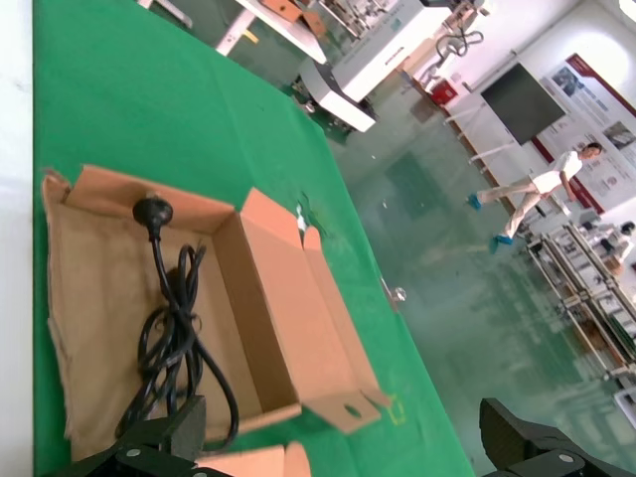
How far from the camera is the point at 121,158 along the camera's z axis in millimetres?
454

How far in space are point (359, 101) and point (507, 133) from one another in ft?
14.253

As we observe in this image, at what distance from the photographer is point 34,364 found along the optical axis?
28.3 cm

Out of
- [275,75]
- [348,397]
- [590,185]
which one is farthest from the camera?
[590,185]

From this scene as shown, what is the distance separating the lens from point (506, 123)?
6.231 metres

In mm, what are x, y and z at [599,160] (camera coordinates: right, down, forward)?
(4038, -1166, 5561)

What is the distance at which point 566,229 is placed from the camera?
5.567 metres

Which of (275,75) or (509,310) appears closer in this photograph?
(275,75)

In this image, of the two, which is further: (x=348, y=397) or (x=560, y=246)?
(x=560, y=246)

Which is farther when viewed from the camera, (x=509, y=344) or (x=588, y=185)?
(x=588, y=185)

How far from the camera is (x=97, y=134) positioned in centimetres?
44.6

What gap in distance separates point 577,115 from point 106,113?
695.3cm

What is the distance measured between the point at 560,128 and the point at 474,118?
136.5cm

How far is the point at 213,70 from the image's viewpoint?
74.7 cm

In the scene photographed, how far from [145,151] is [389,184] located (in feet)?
11.149

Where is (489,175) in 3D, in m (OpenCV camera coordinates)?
(2.847, -1.107, 6.523)

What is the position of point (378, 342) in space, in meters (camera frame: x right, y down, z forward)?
(0.094, 0.165, 0.634)

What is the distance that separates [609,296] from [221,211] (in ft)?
20.597

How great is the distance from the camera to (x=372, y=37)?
281.1 cm

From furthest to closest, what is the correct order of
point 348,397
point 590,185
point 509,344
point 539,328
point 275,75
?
point 590,185, point 539,328, point 509,344, point 275,75, point 348,397

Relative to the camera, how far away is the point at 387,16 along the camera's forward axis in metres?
2.741

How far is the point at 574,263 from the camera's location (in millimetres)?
5491

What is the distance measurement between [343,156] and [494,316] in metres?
2.154
